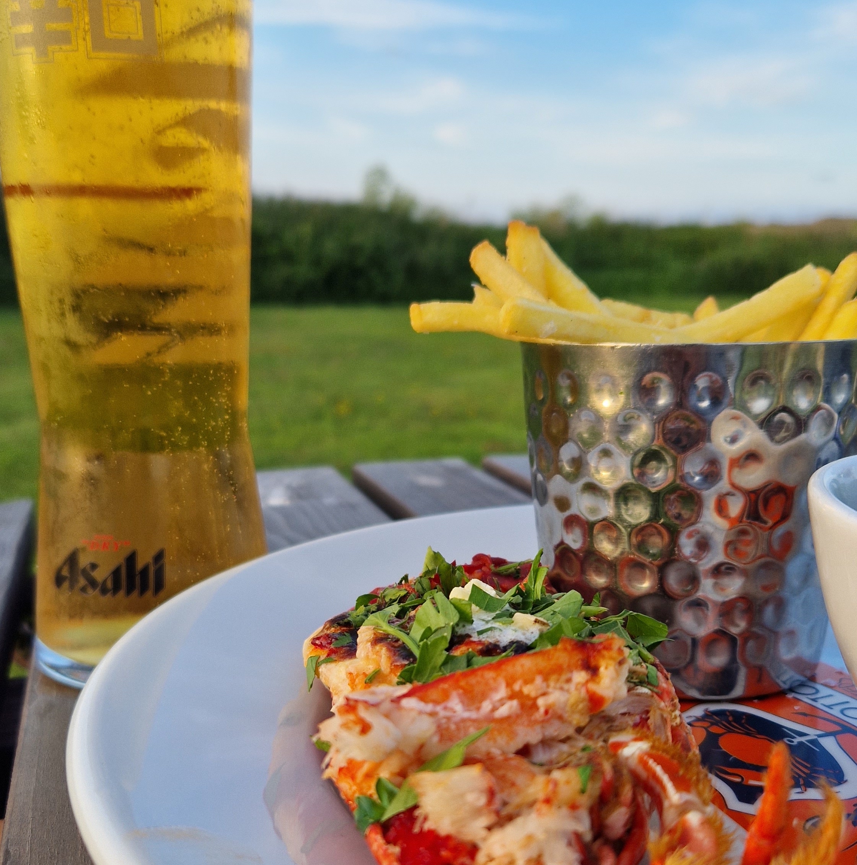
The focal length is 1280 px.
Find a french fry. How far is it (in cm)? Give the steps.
Location: (571, 325)
Edge pixels: (500, 317), (672, 336)
Size in pixels = √((672 - 500)² + (336 - 317)²) = 173 px
Physical size ≈ 5.4 cm
Distance = focal length · physical size / size in pixels = 1280 · 5.4 / 173 = 40.0 cm
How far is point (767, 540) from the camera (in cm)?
39.9
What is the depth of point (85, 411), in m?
0.422
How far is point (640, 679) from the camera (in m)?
0.334
